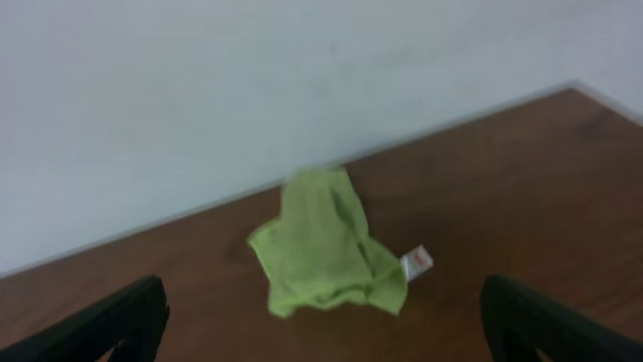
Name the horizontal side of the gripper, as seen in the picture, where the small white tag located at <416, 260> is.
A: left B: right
B

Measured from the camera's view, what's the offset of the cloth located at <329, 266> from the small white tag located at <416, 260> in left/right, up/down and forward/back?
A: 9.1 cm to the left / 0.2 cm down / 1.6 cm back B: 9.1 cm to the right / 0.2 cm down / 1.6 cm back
A

